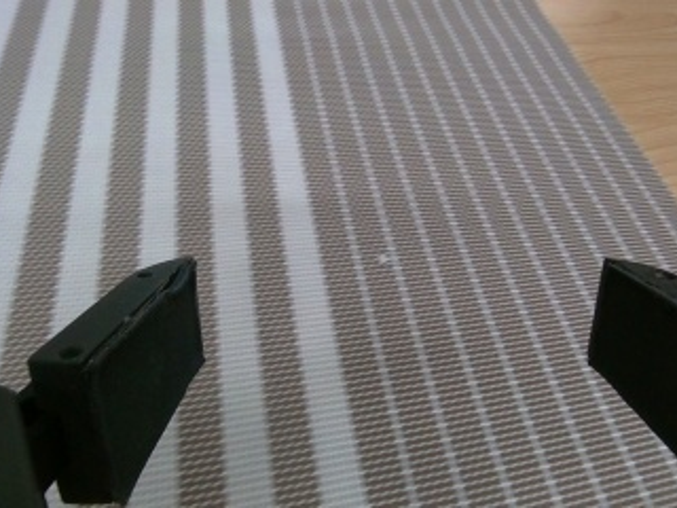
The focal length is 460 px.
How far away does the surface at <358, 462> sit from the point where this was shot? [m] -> It's 0.120 meters away.
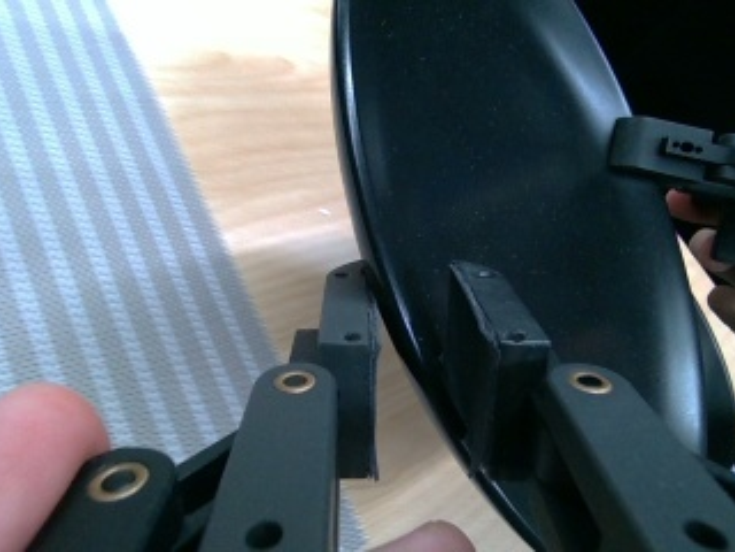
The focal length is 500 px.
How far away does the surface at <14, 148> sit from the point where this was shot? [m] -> It's 0.187 meters away.
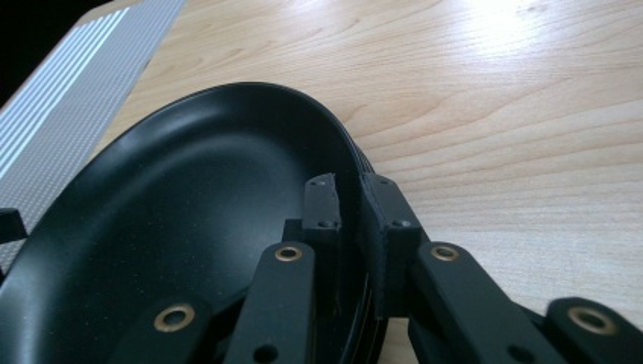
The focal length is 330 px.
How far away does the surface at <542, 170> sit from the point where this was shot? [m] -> It's 0.149 meters away.
